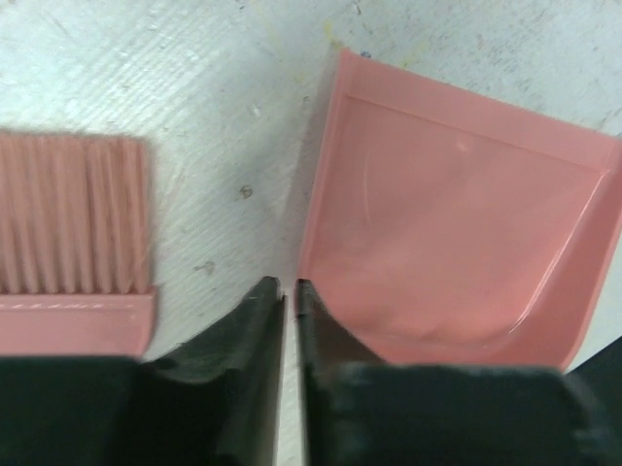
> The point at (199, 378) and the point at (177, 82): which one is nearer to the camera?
The point at (199, 378) sits closer.
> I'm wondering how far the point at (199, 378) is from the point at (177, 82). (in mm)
My estimate is 126 mm.
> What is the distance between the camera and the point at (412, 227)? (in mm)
It's 188 mm away.
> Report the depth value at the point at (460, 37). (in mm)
169 mm from the camera.
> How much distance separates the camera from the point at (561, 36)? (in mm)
Roughly 176 mm from the viewpoint.
